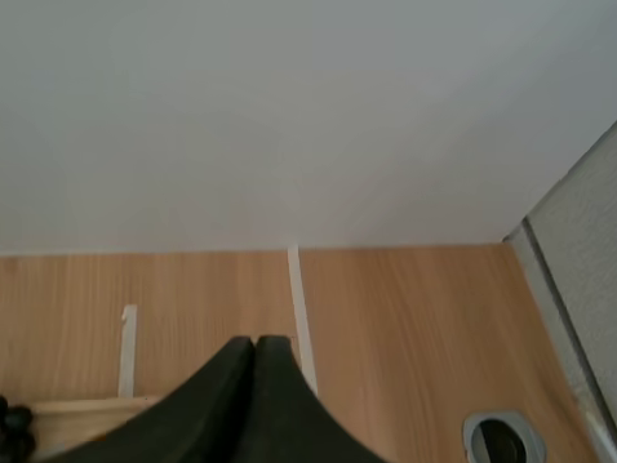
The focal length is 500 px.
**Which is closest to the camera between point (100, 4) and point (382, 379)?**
point (100, 4)

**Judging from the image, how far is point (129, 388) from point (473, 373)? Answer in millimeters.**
approx. 329 mm

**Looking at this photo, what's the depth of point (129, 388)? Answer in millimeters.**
approx. 443 mm

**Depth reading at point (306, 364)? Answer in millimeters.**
approx. 479 mm

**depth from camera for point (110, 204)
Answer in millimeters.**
approx. 441 mm

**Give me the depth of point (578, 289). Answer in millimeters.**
approx. 501 mm

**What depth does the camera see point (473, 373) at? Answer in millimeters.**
approx. 504 mm

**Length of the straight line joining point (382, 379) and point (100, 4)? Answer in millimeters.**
approx. 391 mm

